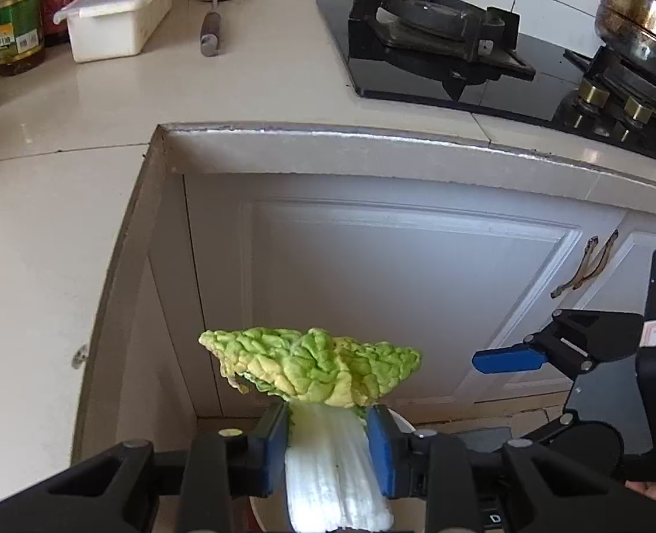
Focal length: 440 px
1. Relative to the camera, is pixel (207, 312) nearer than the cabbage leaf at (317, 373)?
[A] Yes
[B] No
B
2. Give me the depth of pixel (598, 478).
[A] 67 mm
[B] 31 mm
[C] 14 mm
A
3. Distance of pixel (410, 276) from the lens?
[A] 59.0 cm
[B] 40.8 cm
A
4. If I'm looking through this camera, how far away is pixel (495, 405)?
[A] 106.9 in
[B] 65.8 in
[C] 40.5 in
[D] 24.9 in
C
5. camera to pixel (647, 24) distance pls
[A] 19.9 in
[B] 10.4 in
A
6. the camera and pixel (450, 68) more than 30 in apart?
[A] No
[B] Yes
A
